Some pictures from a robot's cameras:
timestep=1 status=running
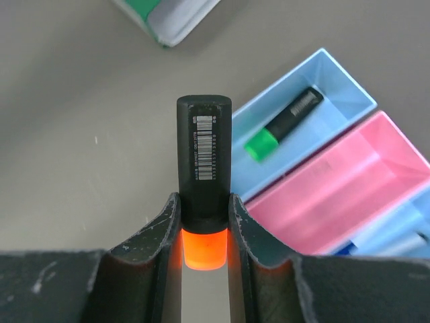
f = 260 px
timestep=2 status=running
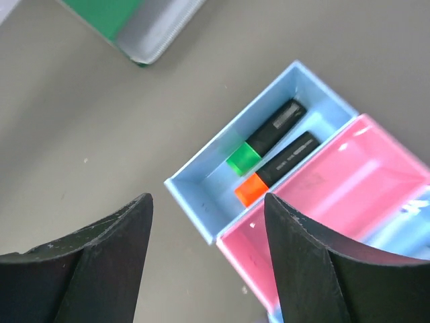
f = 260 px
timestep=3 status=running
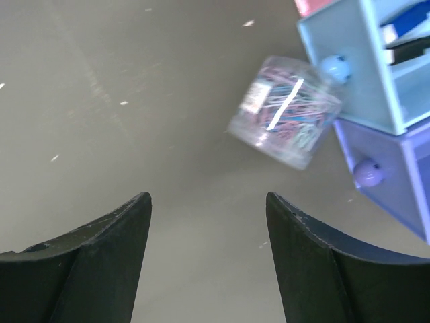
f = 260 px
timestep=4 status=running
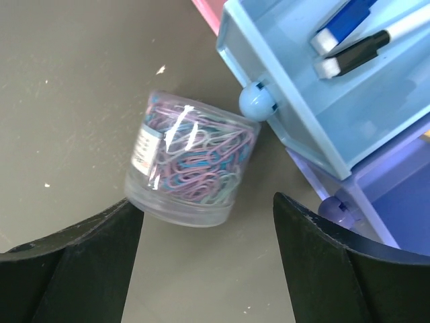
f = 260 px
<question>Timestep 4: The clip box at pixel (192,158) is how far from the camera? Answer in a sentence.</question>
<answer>That's 11.8 centimeters.</answer>
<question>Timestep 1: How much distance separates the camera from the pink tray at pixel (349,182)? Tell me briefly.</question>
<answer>About 29.9 centimeters from the camera.</answer>
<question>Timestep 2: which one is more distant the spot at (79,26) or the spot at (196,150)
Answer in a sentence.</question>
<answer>It would be the spot at (79,26).</answer>
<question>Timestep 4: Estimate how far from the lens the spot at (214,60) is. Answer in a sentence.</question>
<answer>It's roughly 15.9 centimeters from the lens.</answer>
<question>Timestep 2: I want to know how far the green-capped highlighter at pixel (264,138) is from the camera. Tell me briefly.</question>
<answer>Looks like 29.3 centimeters.</answer>
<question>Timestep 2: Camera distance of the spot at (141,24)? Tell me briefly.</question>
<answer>37.7 centimeters from the camera.</answer>
